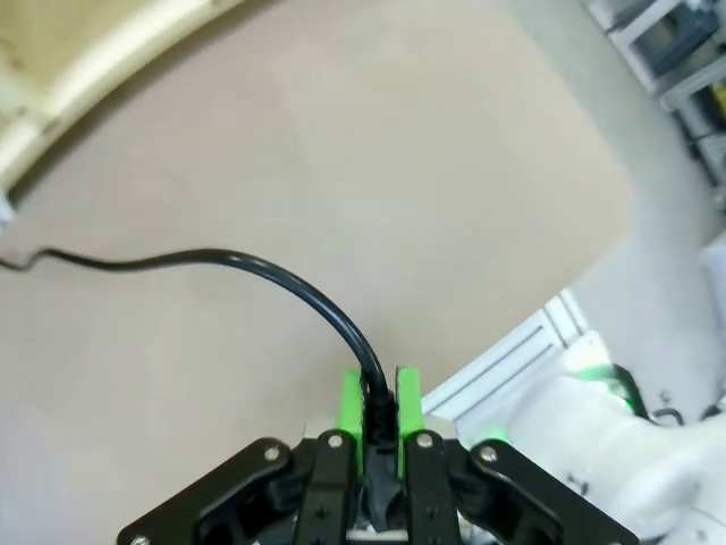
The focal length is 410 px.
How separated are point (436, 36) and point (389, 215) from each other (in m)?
0.195

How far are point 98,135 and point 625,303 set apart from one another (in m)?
1.557

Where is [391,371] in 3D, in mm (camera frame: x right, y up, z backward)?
(24, -78, -352)

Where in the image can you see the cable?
(244,261)

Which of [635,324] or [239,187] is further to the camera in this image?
[635,324]

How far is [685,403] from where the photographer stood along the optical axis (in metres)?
1.293

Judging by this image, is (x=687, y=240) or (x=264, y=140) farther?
(x=687, y=240)

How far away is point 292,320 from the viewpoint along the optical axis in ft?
1.139

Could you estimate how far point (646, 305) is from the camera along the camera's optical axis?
1.288 m

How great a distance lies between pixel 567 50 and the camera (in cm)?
131.9

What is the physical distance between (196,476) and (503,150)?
42.4 cm

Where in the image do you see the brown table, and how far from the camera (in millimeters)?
(374, 170), 353 millimeters

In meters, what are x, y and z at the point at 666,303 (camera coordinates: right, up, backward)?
(1.176, -0.084, -1.295)

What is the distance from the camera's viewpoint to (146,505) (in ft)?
1.094

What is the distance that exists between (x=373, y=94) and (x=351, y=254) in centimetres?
15.1

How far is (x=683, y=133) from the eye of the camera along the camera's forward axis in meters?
1.336

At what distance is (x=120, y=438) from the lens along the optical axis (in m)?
0.334

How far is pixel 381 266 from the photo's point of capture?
353 mm

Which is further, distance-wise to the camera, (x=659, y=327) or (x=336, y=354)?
(x=659, y=327)
